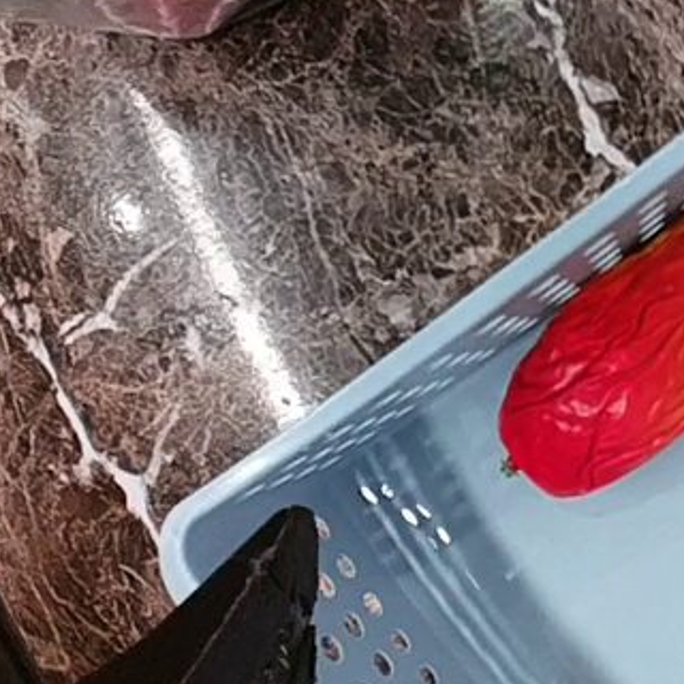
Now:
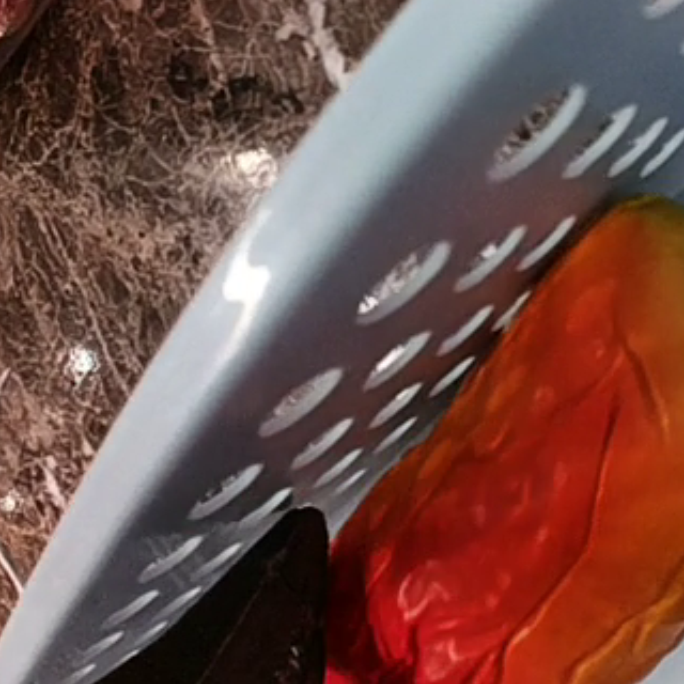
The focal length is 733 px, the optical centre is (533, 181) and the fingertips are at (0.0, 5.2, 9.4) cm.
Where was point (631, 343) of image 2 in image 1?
out of view
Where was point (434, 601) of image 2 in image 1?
[664, 293]
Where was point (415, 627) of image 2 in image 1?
[647, 306]
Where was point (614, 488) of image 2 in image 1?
out of view
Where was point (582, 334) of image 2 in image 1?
out of view
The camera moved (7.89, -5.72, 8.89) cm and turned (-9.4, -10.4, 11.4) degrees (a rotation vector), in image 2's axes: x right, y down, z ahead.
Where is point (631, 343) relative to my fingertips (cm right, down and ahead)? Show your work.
In image 1: out of view, so can't triangulate
Estimated depth ≈ 7.8 cm
Right of the camera = (x - centre x) × depth / focal length = (631 - 533) × 7.8 / 733 = 1.0 cm
Down from the camera = (y - centre y) × depth / focal length = (343 - 181) × 7.8 / 733 = 1.7 cm
Offset = (right, down, depth) - fingertips = (1.0, 1.7, 7.8) - (0.0, 5.2, 9.4) = (1.0, -3.5, -1.6) cm
If I closed now, would that point be between the fingertips? no
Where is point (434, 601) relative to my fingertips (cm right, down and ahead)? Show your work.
In image 1: (664, 293)
Lens distortion: too large to triangulate
Estimated depth ≈ 7.5 cm
Right of the camera ≈ -1.1 cm
Down from the camera ≈ 4.9 cm
Offset = (right, down, depth) - fingertips = (-1.1, 4.9, 7.5) - (0.0, 5.2, 9.4) = (-1.1, -0.3, -1.9) cm
If I closed now, would that point be between the fingertips? maybe
